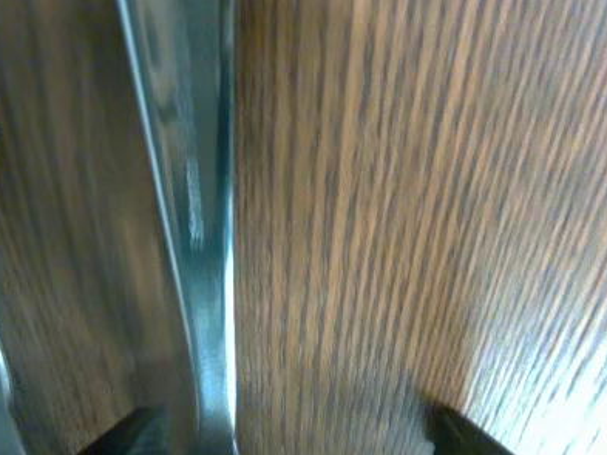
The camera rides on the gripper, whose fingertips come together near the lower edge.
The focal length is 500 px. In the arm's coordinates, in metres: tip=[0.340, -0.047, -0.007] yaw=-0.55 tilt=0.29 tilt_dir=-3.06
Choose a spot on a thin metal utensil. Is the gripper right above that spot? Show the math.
Thin metal utensil: pixel (178, 5)
Going straight down, the gripper lands at: (301, 407)
Offset right in the picture ≈ -0.017 m
Offset up in the picture ≈ 0.073 m
Picture right, in the arm's axes = (cos(yaw), sin(yaw)) = (cos(-0.55), sin(-0.55)) = (0.853, -0.523)
Picture up, in the arm's axes = (-sin(yaw), cos(yaw)) = (0.523, 0.853)
Move = offset right × picture right + offset up × picture up = -0.017 × (0.853, -0.523) + 0.073 × (0.523, 0.853) = (0.024, 0.071) m
Target = tip + move = (0.340, -0.047) + (0.024, 0.071) = (0.364, 0.024) m
Length of the move = √(0.024² + 0.071²) = 0.075 m
Lined up (within 0.02 m)? 0.075 ≥ 0.02, so no
